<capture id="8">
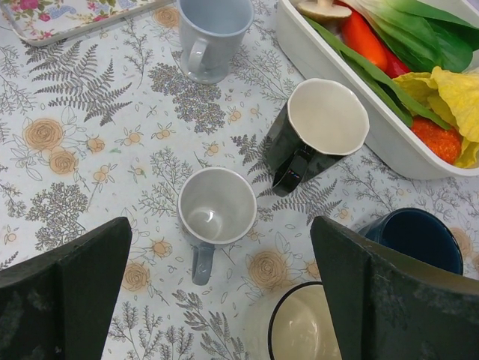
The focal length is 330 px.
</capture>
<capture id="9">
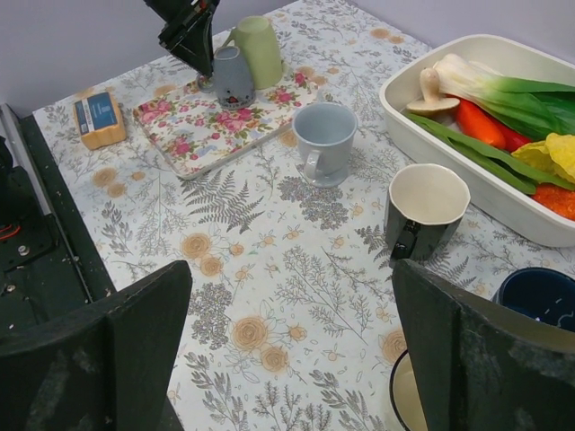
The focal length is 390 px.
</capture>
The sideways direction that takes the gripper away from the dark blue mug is left.
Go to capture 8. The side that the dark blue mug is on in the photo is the right.
